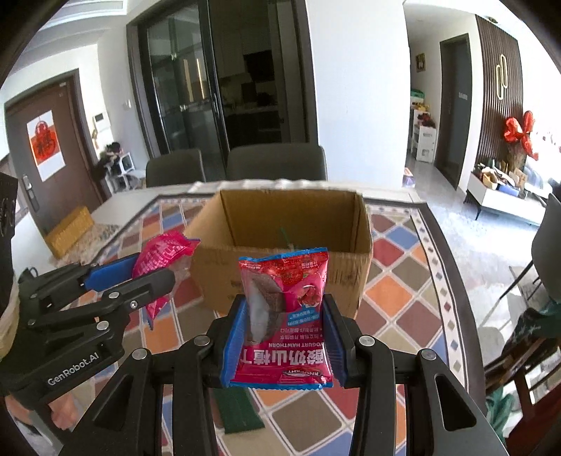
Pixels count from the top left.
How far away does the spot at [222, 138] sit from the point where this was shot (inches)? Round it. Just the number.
59
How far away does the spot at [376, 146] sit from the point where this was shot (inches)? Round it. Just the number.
47
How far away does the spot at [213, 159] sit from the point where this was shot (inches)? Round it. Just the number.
67
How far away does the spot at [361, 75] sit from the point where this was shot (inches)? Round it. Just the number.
37
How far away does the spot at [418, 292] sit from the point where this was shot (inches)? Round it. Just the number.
13
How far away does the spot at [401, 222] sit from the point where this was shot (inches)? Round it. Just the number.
19
